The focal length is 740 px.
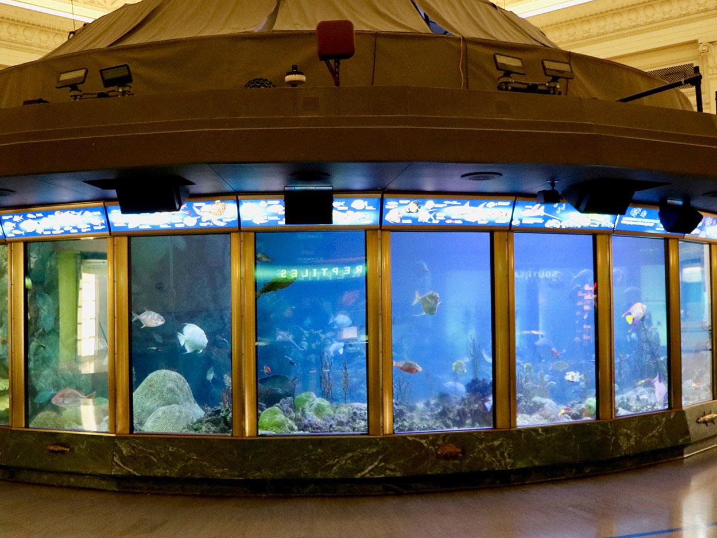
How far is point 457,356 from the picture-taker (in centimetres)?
723

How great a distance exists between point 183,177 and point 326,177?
1.21m

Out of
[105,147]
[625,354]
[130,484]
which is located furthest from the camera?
[625,354]

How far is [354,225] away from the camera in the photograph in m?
6.96

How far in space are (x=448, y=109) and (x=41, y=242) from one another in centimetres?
429

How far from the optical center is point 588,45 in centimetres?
2038

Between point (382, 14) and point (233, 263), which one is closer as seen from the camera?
point (233, 263)

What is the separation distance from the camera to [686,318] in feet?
29.3

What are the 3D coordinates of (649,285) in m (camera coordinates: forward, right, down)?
(8.45, 3.20, 0.18)

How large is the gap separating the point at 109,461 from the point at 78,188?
2.53m

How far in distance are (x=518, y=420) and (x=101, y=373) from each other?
4061mm

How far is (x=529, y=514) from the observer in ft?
20.2

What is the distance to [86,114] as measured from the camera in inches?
234

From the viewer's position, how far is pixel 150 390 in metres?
6.92

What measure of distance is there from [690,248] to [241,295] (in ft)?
18.1

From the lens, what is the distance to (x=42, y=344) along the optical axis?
24.0ft

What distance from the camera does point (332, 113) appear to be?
584cm

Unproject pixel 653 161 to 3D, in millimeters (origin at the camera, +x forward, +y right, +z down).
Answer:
(6302, 2418, -888)

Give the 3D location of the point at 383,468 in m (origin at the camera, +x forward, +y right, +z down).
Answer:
(6.71, 0.22, 1.80)

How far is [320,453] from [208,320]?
162 cm

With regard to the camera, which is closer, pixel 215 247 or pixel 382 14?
pixel 215 247

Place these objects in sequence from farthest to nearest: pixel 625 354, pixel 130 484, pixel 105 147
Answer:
1. pixel 625 354
2. pixel 130 484
3. pixel 105 147

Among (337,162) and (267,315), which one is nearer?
(337,162)
